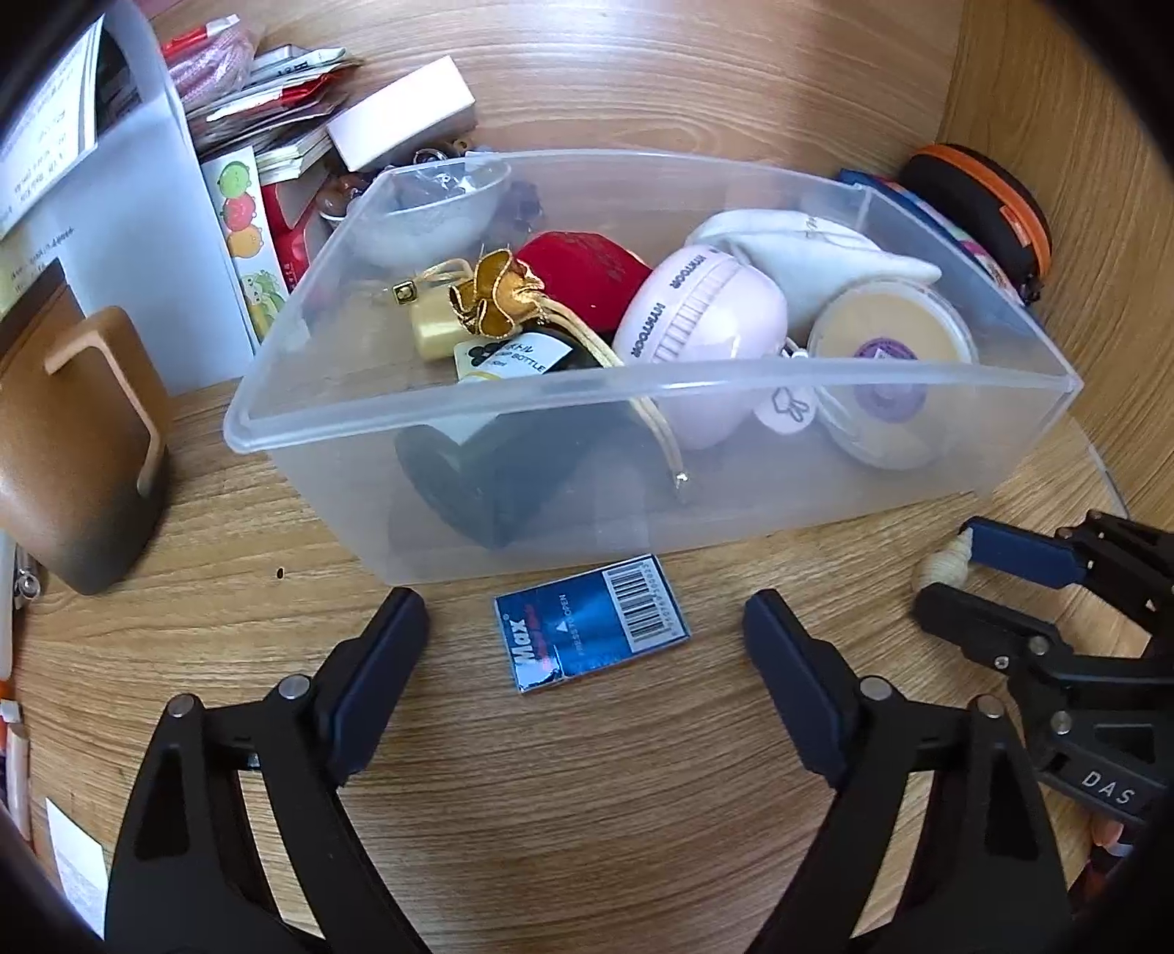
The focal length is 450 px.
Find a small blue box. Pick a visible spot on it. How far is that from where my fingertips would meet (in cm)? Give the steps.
Where the fingertips would meet: at (586, 591), depth ≈ 13.1 cm
Small blue box: at (591, 635), depth ≈ 11.1 cm
Ahead = object depth − fingertip depth = 11.1 − 13.1 = -2.0 cm
Right of the fingertips ≈ 0.1 cm
Down from the fingertips ≈ 0.7 cm
Distance = √(ahead² + right² + down²) = √((-2.0)² + 0.1² + 0.7²) = 2.1 cm
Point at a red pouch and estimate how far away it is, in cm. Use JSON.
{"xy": [580, 268], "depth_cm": 13.6}
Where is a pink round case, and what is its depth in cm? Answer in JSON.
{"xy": [697, 323], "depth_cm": 10.8}
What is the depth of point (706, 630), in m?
0.119
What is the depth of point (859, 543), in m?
0.137
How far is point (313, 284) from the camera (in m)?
0.090
